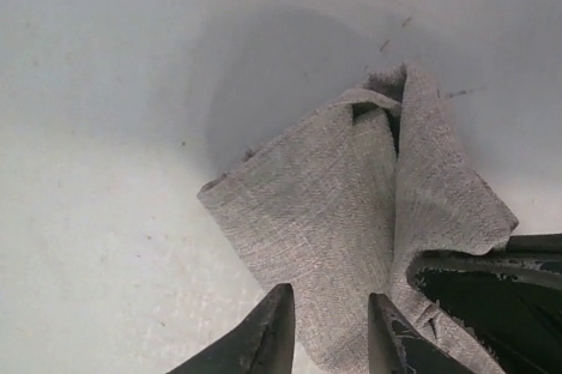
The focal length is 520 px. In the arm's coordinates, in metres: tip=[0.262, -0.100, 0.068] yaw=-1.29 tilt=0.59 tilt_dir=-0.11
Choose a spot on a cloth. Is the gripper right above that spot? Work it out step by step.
Cloth: pixel (361, 193)
Spot straight below the gripper: (307, 268)
Offset right in the picture ≈ 0.019 m
Offset up in the picture ≈ 0.024 m
Picture right, in the arm's axes = (cos(yaw), sin(yaw)) = (cos(-1.29), sin(-1.29)) = (0.277, -0.961)
Picture up, in the arm's axes = (-sin(yaw), cos(yaw)) = (0.961, 0.277)
Move = offset right * picture right + offset up * picture up = 0.019 * (0.277, -0.961) + 0.024 * (0.961, 0.277) = (0.028, -0.012) m
New position = tip + move = (0.262, -0.100) + (0.028, -0.012) = (0.290, -0.112) m
Length of the move = sqrt(0.028^2 + (-0.012)^2) = 0.030 m
Lined up (within 0.02 m)? 0.030 >= 0.02, so no
